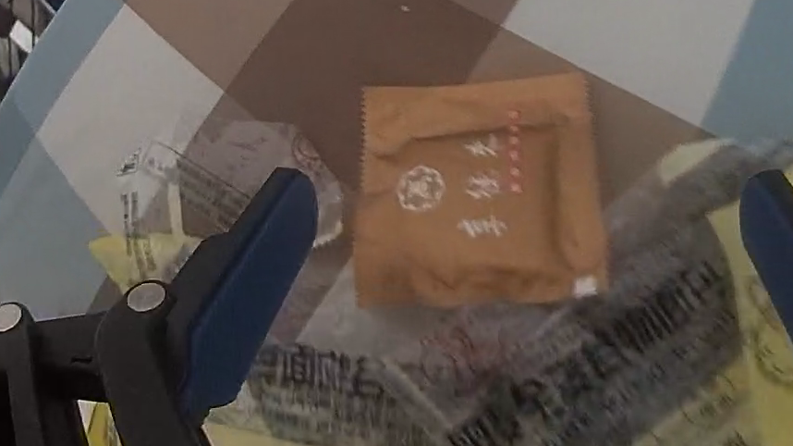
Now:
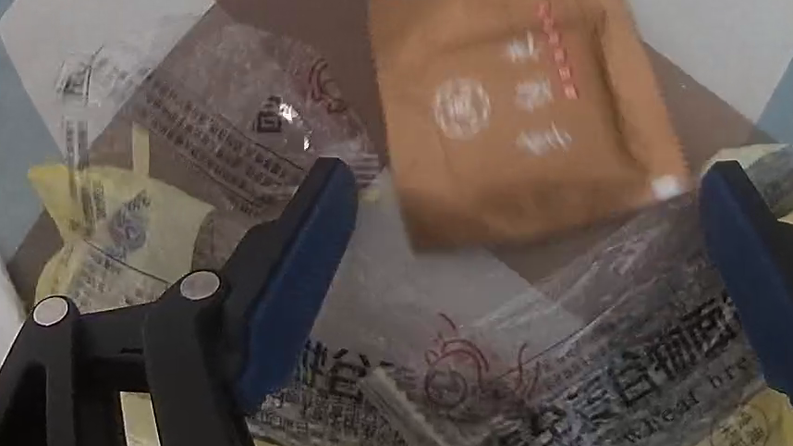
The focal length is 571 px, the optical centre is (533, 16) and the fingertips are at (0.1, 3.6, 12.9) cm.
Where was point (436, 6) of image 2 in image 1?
[419, 100]
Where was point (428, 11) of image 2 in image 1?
[412, 103]
